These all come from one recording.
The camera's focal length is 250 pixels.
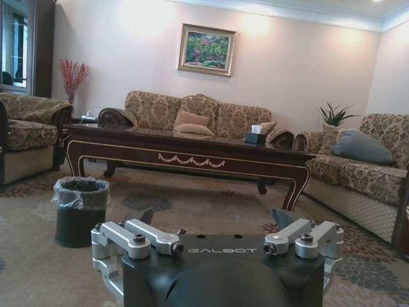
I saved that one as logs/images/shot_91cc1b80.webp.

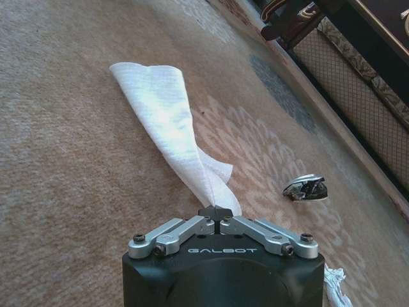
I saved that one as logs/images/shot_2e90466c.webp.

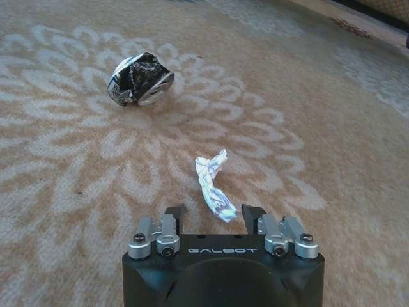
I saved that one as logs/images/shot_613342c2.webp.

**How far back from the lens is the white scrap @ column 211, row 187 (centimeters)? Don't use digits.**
twenty-three centimetres

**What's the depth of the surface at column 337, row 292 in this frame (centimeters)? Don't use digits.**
twenty-one centimetres

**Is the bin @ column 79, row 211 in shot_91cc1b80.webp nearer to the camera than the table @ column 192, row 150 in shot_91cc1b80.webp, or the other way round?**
the bin

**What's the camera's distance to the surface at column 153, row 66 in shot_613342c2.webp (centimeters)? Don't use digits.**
twenty-six centimetres

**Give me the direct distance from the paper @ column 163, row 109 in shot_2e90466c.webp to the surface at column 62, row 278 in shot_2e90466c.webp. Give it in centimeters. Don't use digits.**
seventeen centimetres

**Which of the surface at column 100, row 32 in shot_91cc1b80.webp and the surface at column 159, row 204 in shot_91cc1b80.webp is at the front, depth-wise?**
the surface at column 159, row 204 in shot_91cc1b80.webp

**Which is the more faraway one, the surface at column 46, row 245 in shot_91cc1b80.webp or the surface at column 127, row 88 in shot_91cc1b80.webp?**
the surface at column 127, row 88 in shot_91cc1b80.webp

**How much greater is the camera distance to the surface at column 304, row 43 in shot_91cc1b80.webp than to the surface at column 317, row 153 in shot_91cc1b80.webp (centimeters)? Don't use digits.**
one hundred sixteen centimetres

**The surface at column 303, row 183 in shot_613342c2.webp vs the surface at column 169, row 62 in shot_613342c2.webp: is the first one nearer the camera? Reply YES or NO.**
YES

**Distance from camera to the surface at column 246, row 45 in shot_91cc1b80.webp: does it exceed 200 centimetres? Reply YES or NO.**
YES

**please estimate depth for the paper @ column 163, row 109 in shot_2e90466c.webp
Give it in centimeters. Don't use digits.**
twenty-six centimetres

